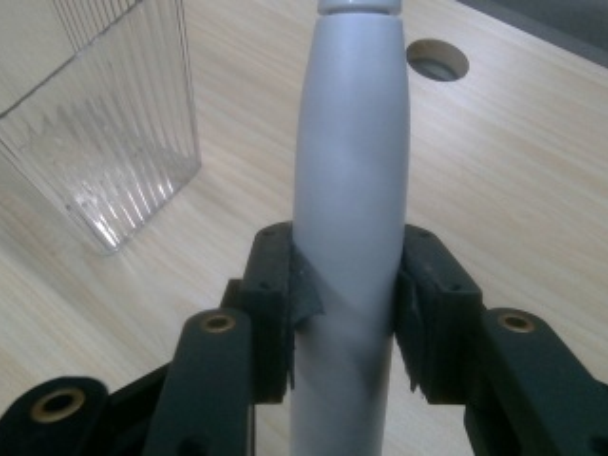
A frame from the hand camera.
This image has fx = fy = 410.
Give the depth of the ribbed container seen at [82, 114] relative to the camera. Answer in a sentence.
From where the picture was taken, the ribbed container seen at [82, 114] is about 14.8cm away.

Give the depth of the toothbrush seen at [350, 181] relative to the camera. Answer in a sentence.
From where the picture was taken, the toothbrush seen at [350, 181] is about 8.0cm away.

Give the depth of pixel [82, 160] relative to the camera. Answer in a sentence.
From where the picture was taken, pixel [82, 160] is about 16.2cm away.

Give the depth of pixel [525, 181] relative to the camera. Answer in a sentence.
From where the picture was taken, pixel [525, 181] is about 26.5cm away.

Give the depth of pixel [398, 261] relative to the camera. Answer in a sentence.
From where the picture was taken, pixel [398, 261] is about 8.8cm away.

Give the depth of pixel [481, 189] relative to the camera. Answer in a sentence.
From where the picture was taken, pixel [481, 189] is about 25.9cm away.

